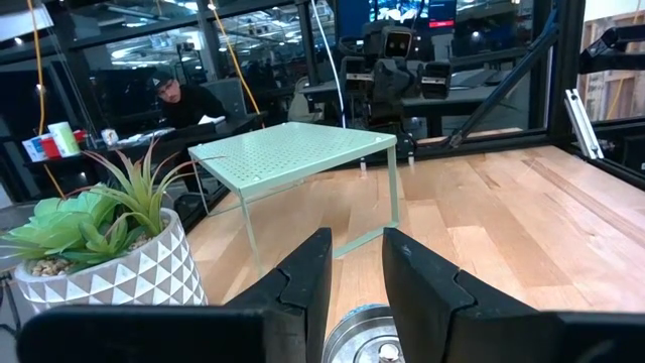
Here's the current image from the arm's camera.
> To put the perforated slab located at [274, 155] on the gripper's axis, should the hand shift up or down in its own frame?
down
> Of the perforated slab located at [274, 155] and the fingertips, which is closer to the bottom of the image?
the fingertips
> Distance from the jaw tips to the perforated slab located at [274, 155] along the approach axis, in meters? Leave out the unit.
0.335
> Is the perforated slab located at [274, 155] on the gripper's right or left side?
left
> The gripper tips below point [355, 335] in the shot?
no
